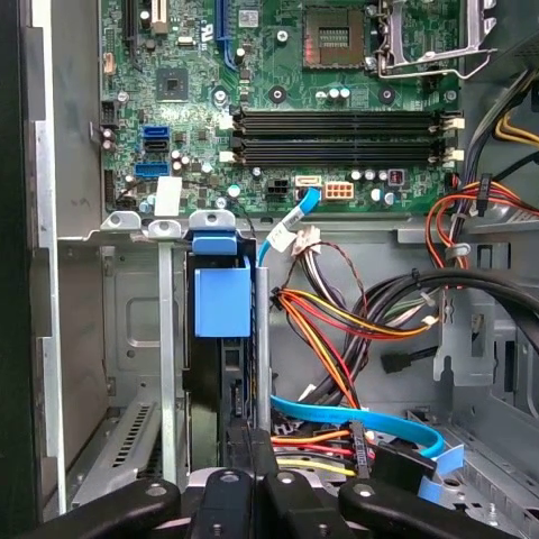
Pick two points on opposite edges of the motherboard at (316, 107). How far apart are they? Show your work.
Physical size: about 24.2 cm
Edges: (102, 107), (457, 107)
Size in pixels = 457 - 102 = 355 px
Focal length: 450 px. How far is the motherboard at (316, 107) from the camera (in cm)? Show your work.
Depth = focal length * physical size / size in pixels = 450 * 24.2 / 355 = 30.7 cm
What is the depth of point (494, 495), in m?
0.213
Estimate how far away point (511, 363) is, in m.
0.314
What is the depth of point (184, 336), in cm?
17.7
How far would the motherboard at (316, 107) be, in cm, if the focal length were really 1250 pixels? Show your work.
Depth = focal length * physical size / size in pixels = 1250 * 24.2 / 355 = 85.2 cm
